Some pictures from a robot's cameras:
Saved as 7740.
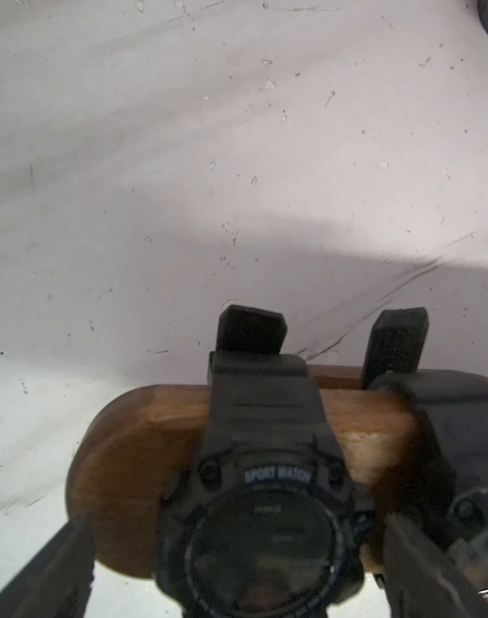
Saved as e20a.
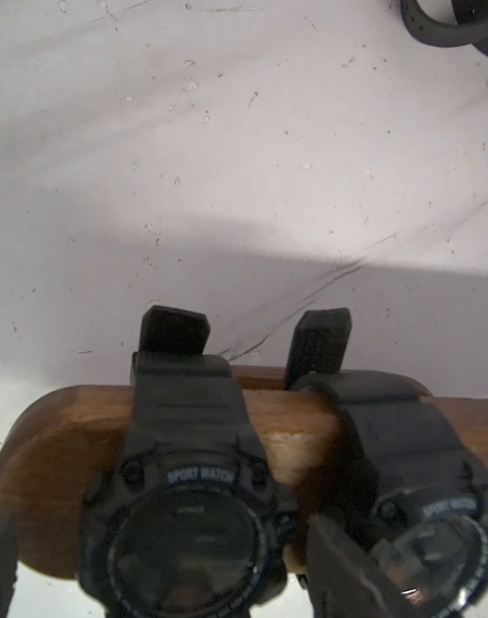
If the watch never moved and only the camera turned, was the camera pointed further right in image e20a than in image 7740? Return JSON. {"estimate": "yes"}
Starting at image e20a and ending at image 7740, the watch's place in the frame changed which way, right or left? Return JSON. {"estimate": "right"}
